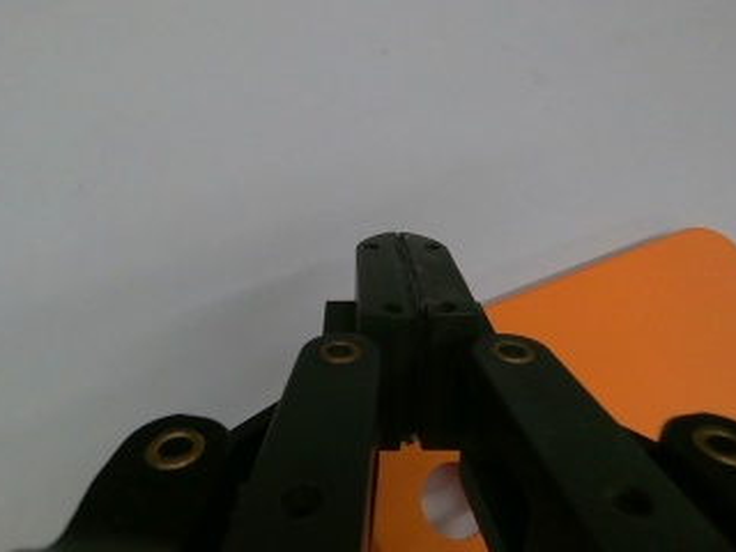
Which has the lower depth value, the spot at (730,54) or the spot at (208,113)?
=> The spot at (208,113)
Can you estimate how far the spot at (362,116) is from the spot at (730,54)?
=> 183 millimetres
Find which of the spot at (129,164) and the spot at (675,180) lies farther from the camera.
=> The spot at (675,180)
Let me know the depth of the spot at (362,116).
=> 181 millimetres
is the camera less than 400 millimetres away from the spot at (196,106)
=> Yep
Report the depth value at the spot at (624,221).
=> 178 millimetres
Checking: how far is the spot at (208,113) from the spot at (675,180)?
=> 175 millimetres
